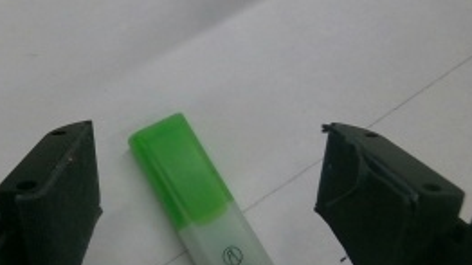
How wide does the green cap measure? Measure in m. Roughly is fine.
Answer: 0.02 metres
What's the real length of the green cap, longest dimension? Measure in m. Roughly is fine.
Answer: 0.04 metres
